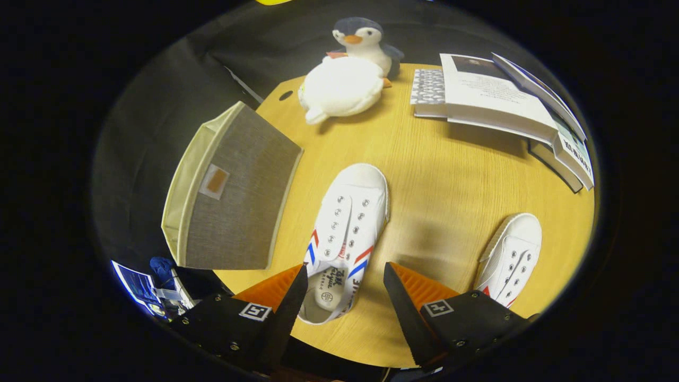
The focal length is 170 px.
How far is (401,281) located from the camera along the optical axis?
106 mm

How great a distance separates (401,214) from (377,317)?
166 millimetres

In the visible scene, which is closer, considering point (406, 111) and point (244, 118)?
point (244, 118)

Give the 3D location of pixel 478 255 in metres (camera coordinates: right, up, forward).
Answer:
(0.167, -0.082, 0.158)

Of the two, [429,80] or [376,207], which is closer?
[376,207]

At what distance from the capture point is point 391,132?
0.885ft

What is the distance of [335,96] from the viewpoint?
0.780 ft

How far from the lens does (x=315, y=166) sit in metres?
0.304

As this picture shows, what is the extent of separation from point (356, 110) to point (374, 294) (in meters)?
0.317

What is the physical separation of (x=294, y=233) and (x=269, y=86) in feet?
3.040

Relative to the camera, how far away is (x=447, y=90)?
15.3 cm

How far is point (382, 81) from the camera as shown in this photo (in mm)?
221

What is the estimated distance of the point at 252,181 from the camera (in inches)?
9.12

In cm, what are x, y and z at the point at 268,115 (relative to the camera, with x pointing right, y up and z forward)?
(-25.8, 32.0, 48.5)

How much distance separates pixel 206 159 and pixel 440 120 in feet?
1.174

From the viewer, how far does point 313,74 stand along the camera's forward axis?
0.240m

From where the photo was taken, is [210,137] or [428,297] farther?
[210,137]

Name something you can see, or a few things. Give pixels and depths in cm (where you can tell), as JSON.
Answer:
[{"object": "wooden table", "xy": [445, 175], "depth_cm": 21.2}, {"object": "white canvas shoe", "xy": [347, 228]}, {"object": "plush penguin", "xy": [369, 50]}, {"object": "grey fabric storage box", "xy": [233, 199], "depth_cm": 20.4}]
